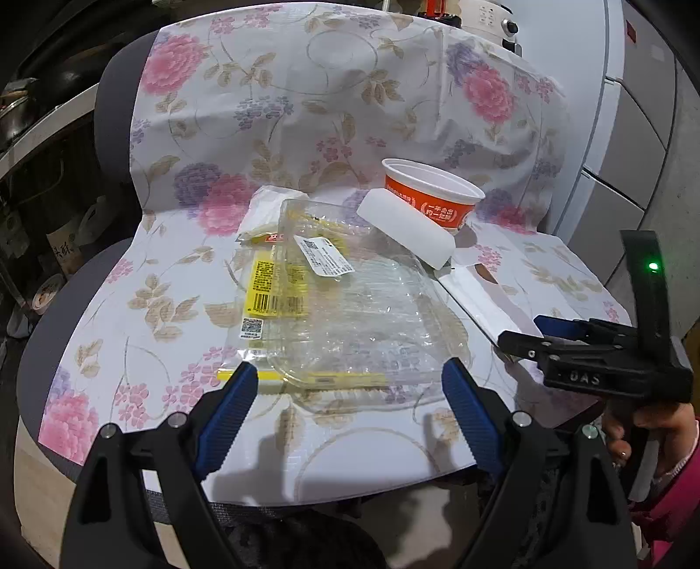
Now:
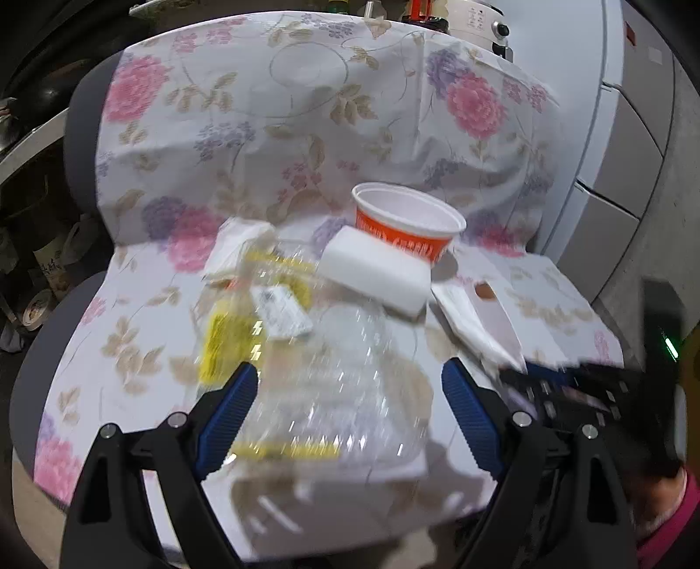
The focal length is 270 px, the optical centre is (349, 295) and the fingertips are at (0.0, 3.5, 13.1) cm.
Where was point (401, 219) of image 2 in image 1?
[428, 184]
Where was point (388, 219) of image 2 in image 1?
[417, 184]
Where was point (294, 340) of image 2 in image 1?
[339, 278]
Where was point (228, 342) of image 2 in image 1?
[273, 283]
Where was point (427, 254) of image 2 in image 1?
[451, 220]
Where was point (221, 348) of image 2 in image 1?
[265, 288]
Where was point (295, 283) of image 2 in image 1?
[333, 238]
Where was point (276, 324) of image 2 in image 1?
[321, 265]
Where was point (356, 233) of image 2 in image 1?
[389, 192]
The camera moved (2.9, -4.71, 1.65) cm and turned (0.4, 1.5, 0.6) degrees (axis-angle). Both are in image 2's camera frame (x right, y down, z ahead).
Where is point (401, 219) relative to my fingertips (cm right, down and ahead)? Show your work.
Match in image 1: (428, 184)
Lens distortion: too large to triangulate
Estimated depth ≈ 26.2 cm
Right of the camera ≈ 5.3 cm
Down from the camera ≈ -7.6 cm
Offset = (right, down, depth) - fingertips = (5.3, -7.6, 26.2) - (0.0, 3.5, 13.1) = (5.3, -11.1, 13.1) cm
Between the fingers? no
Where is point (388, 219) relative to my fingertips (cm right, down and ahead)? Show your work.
Match in image 1: (417, 184)
Lens distortion: too large to triangulate
Estimated depth ≈ 26.7 cm
Right of the camera ≈ 4.0 cm
Down from the camera ≈ -7.7 cm
Offset = (right, down, depth) - fingertips = (4.0, -7.7, 26.7) - (0.0, 3.5, 13.1) = (4.0, -11.2, 13.6) cm
Between the fingers? no
